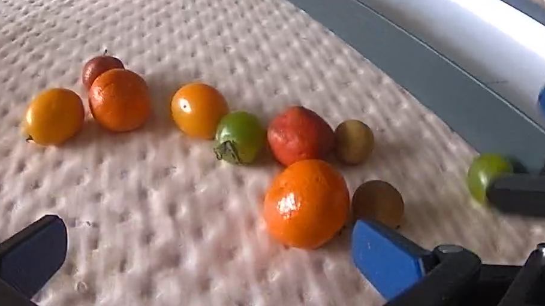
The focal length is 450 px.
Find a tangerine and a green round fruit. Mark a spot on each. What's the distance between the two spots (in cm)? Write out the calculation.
Tangerine: at (307, 201), depth ≈ 17.8 cm
Green round fruit: at (241, 133), depth ≈ 23.1 cm
Gap across the image ≈ 3.5 cm
Depth gap = 23.1 − 17.8 = 5.3 cm
Straight-line distance = √(gap across the image² + depth gap²) = √(3.5² + 5.3²) = 6.4 cm
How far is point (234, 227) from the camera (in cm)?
20.8
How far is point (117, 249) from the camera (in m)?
0.200
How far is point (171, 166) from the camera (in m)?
0.244
